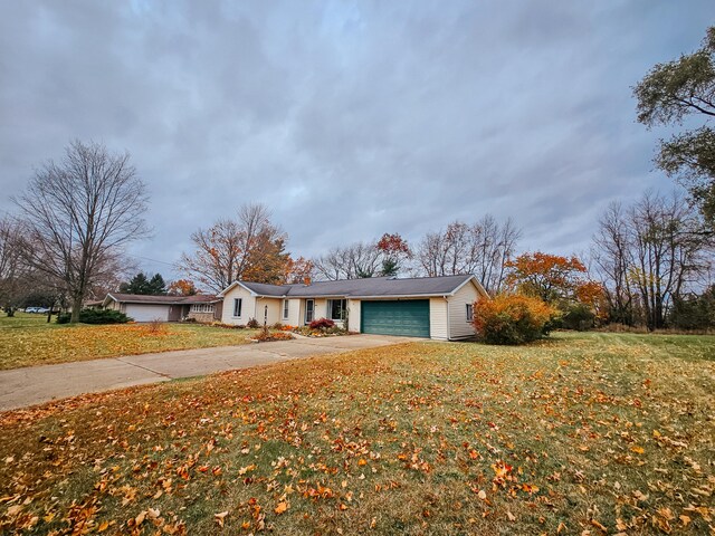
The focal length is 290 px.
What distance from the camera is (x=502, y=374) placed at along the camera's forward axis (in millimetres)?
7383

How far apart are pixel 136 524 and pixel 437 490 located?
287 cm

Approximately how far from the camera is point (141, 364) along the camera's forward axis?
898 cm

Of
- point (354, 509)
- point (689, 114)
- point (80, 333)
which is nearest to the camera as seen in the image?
point (354, 509)

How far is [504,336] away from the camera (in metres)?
13.9

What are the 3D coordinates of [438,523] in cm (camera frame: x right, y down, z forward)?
(74, 233, 269)

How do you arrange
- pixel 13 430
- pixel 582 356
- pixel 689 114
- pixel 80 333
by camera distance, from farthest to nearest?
1. pixel 80 333
2. pixel 689 114
3. pixel 582 356
4. pixel 13 430

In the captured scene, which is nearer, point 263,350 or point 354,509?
point 354,509

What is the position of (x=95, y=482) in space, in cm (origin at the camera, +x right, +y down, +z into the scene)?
(-284, 233, 319)

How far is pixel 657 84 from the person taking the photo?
1173 centimetres

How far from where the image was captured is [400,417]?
4.93 meters

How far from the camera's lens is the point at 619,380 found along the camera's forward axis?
648cm

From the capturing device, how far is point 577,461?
3627 mm

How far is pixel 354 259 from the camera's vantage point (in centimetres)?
4544

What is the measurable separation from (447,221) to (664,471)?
3491 centimetres

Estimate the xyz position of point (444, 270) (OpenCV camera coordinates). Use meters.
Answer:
(10.73, 0.35, 36.56)

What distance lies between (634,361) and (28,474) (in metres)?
12.5

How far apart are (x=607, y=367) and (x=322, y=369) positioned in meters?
7.42

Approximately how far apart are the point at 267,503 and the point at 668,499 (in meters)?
4.01

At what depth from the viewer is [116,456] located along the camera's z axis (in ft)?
12.2

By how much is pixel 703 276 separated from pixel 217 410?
109 feet

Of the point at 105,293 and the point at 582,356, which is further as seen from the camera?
the point at 105,293
